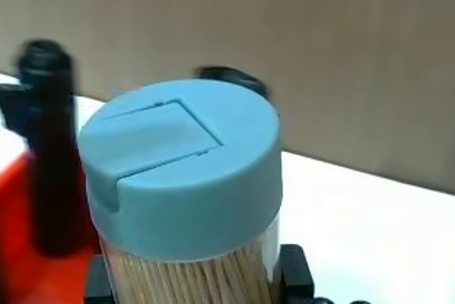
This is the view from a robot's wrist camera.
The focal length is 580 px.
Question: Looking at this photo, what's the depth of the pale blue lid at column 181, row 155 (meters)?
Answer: 0.117 m

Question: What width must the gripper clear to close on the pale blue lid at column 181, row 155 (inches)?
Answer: 1.6 in

